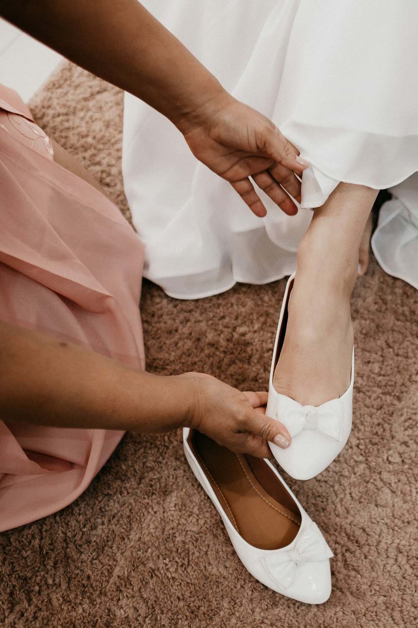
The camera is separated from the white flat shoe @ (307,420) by 56 centimeters.
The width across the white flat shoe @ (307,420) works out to 9 centimeters.
